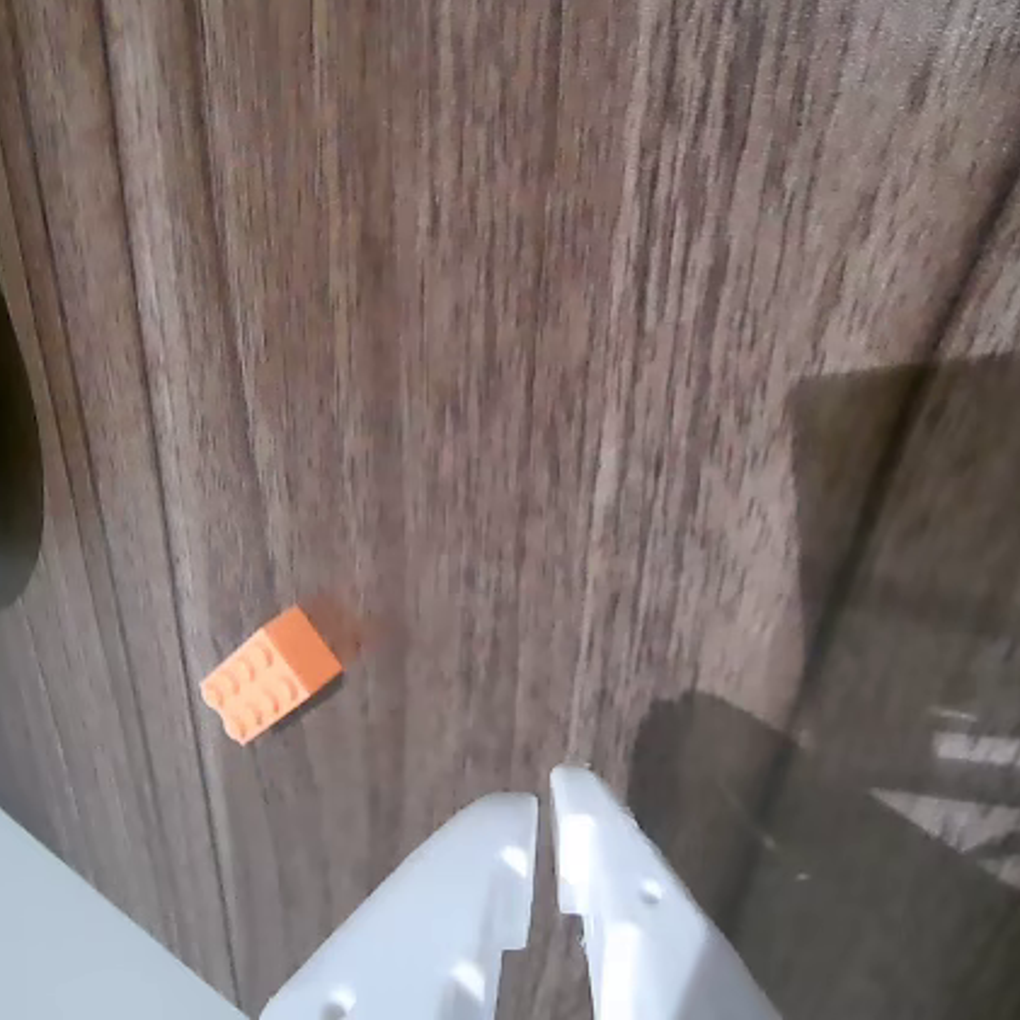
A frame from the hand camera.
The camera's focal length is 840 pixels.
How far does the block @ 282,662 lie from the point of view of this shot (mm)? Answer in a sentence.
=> From the viewpoint of this photo, the block @ 282,662 is 171 mm away.
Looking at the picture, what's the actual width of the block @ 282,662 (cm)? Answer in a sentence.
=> The physical width of the block @ 282,662 comes out to 1.7 cm.
